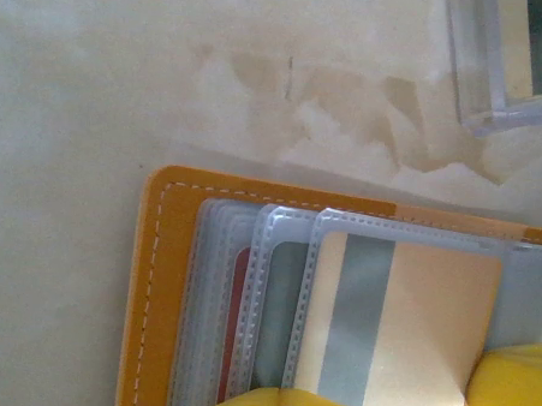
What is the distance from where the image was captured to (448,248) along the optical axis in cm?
10.6

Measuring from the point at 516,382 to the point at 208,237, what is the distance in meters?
0.077

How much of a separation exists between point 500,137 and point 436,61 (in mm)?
29

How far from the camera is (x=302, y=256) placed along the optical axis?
9.1 centimetres

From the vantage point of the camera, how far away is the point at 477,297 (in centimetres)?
11.2

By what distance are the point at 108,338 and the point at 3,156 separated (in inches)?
1.50

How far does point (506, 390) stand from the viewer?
0.105 m

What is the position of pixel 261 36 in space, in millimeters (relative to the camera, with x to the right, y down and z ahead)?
(-2, -33, 97)

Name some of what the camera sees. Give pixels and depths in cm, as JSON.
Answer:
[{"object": "card holder", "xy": [154, 261], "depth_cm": 8.8}]

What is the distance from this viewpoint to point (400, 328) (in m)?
0.103

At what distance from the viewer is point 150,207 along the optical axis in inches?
3.42

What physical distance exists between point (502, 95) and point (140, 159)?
0.085m

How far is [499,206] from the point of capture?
12.8 cm

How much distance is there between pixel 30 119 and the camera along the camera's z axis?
0.082 meters

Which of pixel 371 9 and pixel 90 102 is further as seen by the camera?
pixel 371 9

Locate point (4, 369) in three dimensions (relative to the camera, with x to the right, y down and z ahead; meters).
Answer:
(-0.048, 0.030, 0.083)

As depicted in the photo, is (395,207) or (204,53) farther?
(395,207)
